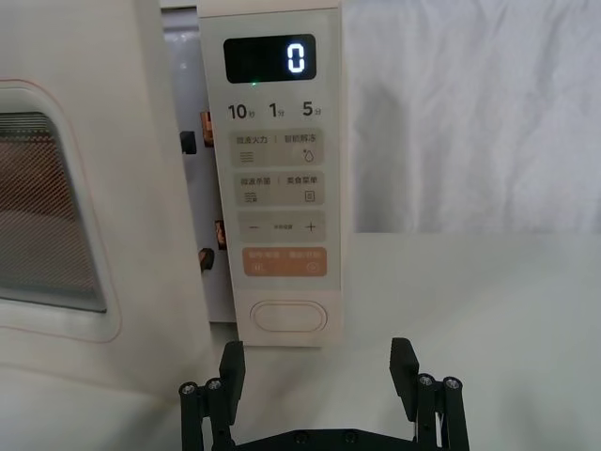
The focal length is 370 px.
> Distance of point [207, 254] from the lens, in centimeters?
27.4
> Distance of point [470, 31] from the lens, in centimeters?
48.4
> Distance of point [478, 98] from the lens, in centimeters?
51.2
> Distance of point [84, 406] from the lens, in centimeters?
25.7
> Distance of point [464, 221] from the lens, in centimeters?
58.0
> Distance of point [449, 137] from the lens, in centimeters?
53.7
